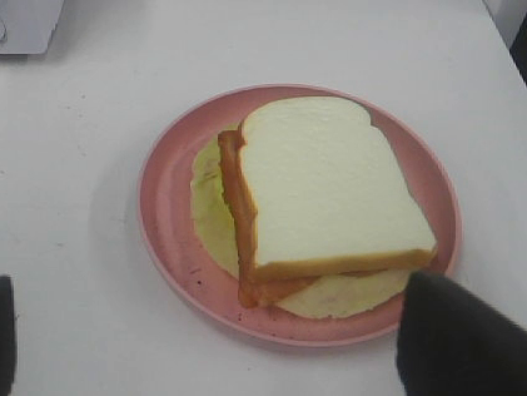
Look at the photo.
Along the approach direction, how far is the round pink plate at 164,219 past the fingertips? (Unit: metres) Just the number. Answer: 0.278
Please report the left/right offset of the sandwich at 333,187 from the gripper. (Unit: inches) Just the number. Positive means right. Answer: +3.3
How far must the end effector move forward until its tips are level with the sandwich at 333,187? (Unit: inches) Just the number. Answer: 9.8
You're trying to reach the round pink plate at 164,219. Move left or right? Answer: left
